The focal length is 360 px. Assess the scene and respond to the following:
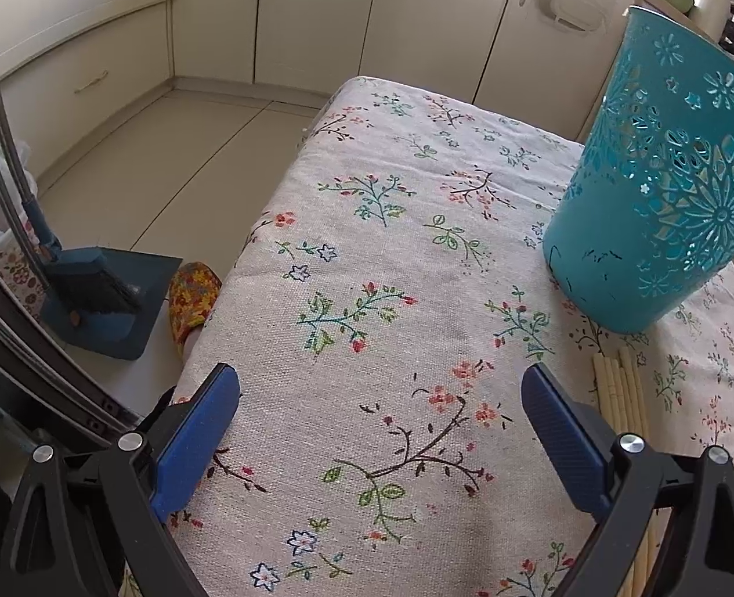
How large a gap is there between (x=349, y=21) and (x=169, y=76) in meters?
0.742

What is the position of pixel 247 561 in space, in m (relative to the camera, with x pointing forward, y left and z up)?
(0.087, 0.039, -0.085)

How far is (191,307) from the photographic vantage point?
1.665 ft

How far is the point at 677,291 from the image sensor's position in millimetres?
134

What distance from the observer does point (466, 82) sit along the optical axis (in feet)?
2.933

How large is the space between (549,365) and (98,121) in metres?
1.275

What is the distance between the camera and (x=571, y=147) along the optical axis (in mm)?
309

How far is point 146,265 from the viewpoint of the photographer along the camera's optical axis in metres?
0.631

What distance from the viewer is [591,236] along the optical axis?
15.7 cm

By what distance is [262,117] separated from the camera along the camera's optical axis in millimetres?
1035

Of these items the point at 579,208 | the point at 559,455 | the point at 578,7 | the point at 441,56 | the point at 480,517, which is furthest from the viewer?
the point at 441,56

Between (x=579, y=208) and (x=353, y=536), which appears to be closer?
(x=353, y=536)

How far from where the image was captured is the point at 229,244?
0.723m

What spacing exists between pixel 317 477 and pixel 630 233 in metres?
0.170

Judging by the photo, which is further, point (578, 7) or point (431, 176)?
point (578, 7)

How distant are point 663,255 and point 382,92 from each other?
26.7 cm

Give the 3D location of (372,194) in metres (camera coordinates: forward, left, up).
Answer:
(0.200, -0.003, 0.060)

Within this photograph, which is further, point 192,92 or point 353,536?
point 192,92

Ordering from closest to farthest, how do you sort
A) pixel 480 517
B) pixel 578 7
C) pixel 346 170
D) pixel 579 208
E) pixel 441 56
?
pixel 480 517
pixel 579 208
pixel 346 170
pixel 578 7
pixel 441 56

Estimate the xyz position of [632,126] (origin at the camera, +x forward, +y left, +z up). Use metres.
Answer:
(0.112, -0.118, 0.074)

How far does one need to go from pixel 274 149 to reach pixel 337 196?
872mm

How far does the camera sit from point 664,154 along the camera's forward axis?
0.101 metres

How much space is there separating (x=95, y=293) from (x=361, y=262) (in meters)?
0.434
